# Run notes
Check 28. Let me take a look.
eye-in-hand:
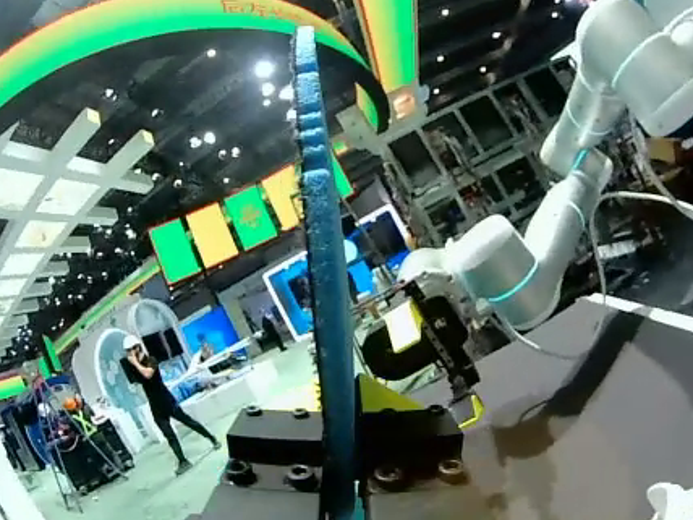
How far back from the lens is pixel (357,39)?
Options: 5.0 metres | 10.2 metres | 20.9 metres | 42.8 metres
5.0 metres
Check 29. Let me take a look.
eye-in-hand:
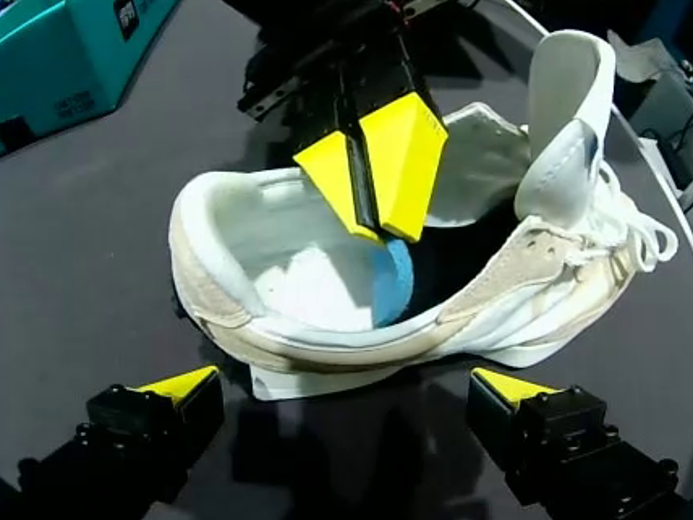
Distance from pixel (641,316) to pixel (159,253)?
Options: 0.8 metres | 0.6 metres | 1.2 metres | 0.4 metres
0.4 metres
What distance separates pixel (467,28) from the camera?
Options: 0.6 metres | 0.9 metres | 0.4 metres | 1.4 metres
0.4 metres
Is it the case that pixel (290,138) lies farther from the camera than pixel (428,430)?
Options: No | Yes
Yes
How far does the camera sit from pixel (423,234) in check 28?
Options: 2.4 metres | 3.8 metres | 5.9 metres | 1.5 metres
2.4 metres
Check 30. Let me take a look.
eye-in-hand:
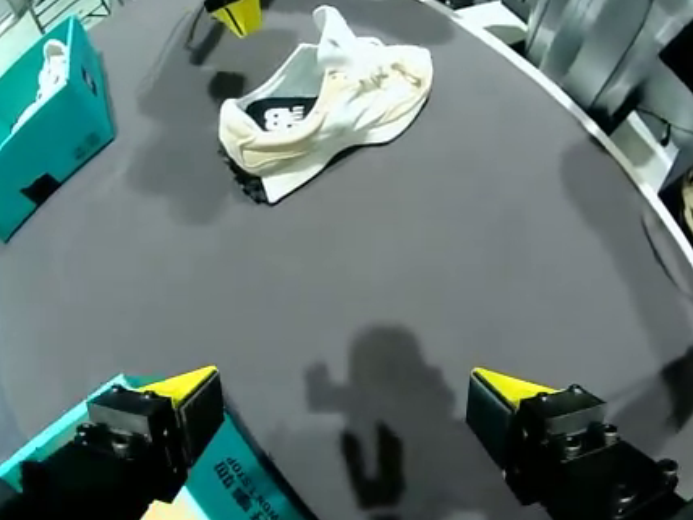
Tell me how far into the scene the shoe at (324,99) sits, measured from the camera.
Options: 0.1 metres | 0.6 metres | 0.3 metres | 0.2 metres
0.3 metres
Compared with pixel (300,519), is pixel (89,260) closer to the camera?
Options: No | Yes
No
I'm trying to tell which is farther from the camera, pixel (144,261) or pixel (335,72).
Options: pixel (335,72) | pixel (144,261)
pixel (144,261)
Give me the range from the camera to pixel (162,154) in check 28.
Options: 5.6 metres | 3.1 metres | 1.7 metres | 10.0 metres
5.6 metres
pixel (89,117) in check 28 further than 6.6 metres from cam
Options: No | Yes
No
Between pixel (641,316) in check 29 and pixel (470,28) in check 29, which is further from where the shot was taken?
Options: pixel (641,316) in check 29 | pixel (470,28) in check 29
pixel (470,28) in check 29
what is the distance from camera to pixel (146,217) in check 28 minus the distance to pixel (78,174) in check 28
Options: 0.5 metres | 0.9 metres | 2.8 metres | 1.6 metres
2.8 metres
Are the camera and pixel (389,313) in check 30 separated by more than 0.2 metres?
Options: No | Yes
Yes
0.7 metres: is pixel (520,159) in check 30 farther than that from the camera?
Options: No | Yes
No
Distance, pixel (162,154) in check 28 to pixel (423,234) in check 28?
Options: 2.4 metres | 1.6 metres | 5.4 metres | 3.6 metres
5.4 metres
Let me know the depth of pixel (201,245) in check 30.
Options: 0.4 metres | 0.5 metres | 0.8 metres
0.4 metres
